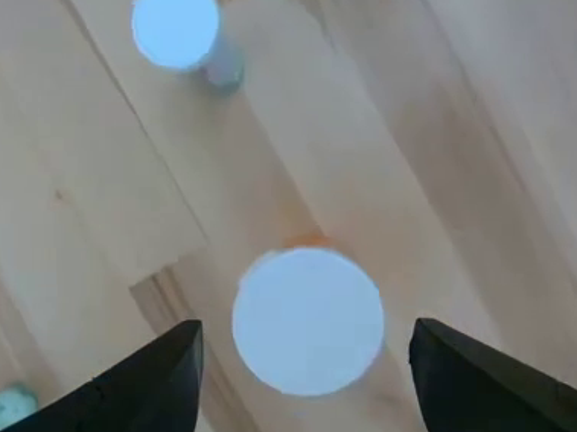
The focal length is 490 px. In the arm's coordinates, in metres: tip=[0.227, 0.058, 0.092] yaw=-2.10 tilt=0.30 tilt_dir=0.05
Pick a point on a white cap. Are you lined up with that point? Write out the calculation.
White cap: pixel (309, 320)
Where the gripper would land: (320, 307)
Gap right in the picture ≈ -0.002 m
Gap up in the picture ≈ -0.004 m
Picture right, in the arm's axes = (cos(yaw), sin(yaw)) = (cos(-2.10), sin(-2.10)) = (-0.505, -0.863)
Picture up, in the arm's axes = (-sin(yaw), cos(yaw)) = (0.863, -0.505)
Move = gap right × picture right + gap up × picture up = -0.002 × (-0.505, -0.863) + (-0.004) × (0.863, -0.505) = (-0.002, 0.004) m
Target = tip + move = (0.227, 0.058) + (-0.002, 0.004) = (0.225, 0.062) m
Length of the move = √((-0.002)² + 0.004²) = 0.004 m
Lined up (within 0.02 m)? 0.004 < 0.02, so yes
